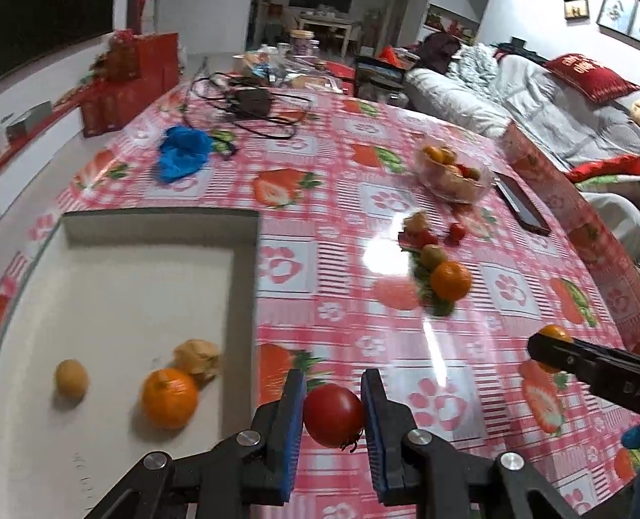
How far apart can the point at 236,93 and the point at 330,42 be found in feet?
16.71

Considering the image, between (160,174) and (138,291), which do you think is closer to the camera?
(138,291)

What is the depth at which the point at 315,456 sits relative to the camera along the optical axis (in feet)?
0.52

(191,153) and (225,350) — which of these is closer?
(225,350)

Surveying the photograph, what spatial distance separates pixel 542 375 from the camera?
0.713 ft

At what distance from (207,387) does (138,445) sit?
0.199 ft

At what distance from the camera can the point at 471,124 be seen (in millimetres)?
1442

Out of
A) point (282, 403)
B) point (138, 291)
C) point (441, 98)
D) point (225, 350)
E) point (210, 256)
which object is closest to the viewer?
point (282, 403)

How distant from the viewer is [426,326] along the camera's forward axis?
0.24 metres

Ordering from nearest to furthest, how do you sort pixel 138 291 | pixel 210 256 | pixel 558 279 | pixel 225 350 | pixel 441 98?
pixel 225 350
pixel 138 291
pixel 210 256
pixel 558 279
pixel 441 98

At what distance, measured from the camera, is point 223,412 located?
0.17 metres

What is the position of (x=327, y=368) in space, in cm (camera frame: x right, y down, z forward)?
(0.5, 7.4, 20.1)

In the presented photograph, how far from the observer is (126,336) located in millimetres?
189

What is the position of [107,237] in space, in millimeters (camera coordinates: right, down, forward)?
(-202, -28, 245)

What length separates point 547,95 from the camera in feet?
4.75

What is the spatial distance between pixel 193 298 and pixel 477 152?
0.62m

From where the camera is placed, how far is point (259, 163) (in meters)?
0.38

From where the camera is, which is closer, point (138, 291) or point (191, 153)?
point (138, 291)

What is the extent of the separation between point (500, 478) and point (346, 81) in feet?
4.29

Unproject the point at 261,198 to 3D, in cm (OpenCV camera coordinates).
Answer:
(-6.3, -6.6, 32.5)

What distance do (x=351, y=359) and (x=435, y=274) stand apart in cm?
10.7

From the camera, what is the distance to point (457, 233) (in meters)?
0.32

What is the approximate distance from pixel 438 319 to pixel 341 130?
1.232 ft
